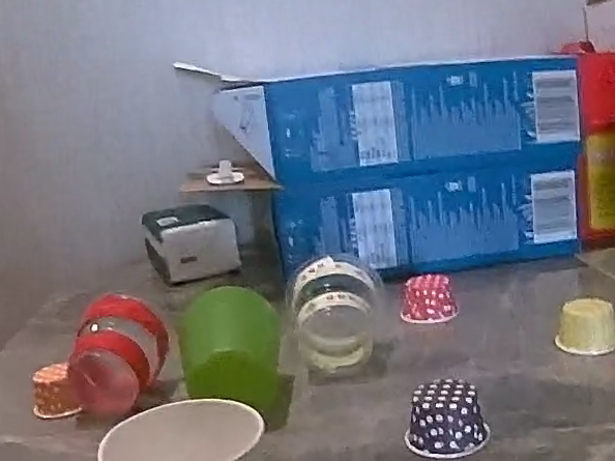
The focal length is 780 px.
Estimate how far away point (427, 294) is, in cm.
60.6
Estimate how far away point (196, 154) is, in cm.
91.5
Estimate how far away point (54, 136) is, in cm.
88.5
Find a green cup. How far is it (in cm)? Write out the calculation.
Position in the image: (226, 332)
Edges: (179, 349), (279, 349)
Span in the image = 279 - 179 = 100 px
Actual span ≈ 6.2 cm
Depth = focal length · actual span / span in the image = 780 · 6.2 / 100 = 48.4 cm
